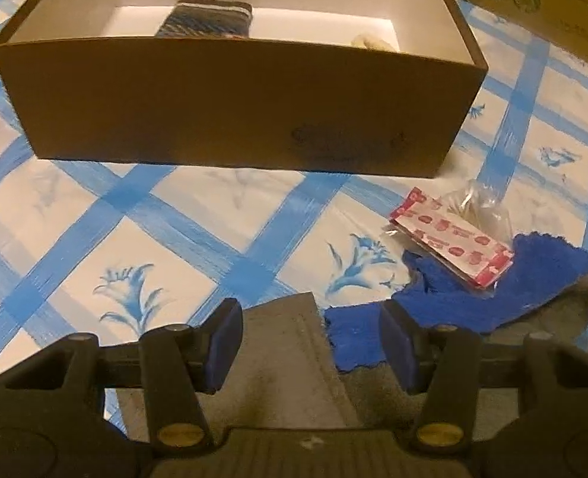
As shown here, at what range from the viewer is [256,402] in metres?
0.230

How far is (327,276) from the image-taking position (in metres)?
0.297

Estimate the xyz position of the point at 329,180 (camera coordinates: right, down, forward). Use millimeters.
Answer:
(27, -45, 337)

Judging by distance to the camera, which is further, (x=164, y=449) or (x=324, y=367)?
(x=324, y=367)

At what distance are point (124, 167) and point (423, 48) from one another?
0.281m

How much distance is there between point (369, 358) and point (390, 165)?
0.160 metres

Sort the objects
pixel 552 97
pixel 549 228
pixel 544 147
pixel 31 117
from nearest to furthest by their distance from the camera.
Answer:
1. pixel 31 117
2. pixel 549 228
3. pixel 544 147
4. pixel 552 97

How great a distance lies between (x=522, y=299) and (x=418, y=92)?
0.490 ft

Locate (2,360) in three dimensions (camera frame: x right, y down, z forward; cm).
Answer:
(-19.5, 8.5, 24.1)

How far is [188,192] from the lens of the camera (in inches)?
12.70

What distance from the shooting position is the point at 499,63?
0.446 meters

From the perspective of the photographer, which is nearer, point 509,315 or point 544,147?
point 509,315

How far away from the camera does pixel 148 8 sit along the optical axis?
445 millimetres

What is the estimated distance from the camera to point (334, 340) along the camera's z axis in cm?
24.6

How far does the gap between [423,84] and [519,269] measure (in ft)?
0.478

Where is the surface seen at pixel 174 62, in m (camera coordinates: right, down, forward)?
(-0.074, -0.107, 0.248)

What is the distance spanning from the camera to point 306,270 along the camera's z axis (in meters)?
0.299

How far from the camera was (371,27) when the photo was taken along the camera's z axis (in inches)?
17.86

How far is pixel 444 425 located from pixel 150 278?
251 millimetres

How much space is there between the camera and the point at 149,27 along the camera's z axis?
427 mm

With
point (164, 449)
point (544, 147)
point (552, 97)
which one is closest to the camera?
point (164, 449)

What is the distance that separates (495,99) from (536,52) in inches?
5.60

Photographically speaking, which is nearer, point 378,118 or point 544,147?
point 378,118
